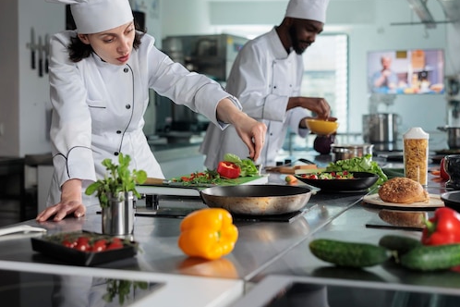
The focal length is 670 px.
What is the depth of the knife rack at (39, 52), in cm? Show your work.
Edge pixels: (31, 27), (41, 76)
Actual size: about 38.0 cm
Size in the image = sqrt((41 - 31)^2 + (76 - 27)^2) = 50 px
Distance = focal length * actual size / size in the image = 670 * 38.0 / 50 = 509.2 cm
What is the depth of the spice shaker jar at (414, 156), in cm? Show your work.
Edge pixels: (419, 127), (418, 182)
Actual size: about 21.4 cm
Size in the image = sqrt((419 - 418)^2 + (182 - 127)^2) = 55 px
Distance = focal length * actual size / size in the image = 670 * 21.4 / 55 = 260.7 cm
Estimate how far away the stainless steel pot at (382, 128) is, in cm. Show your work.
Edge pixels: (362, 128), (398, 128)
Actual size: about 27.7 cm
Size in the image = 398 - 362 = 36 px
Distance = focal length * actual size / size in the image = 670 * 27.7 / 36 = 515.5 cm
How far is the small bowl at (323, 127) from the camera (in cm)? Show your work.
Edge pixels: (305, 124), (338, 128)
Actual size: about 17.2 cm
Size in the image = sqrt((338 - 305)^2 + (128 - 124)^2) = 33 px
Distance = focal length * actual size / size in the image = 670 * 17.2 / 33 = 349.2 cm
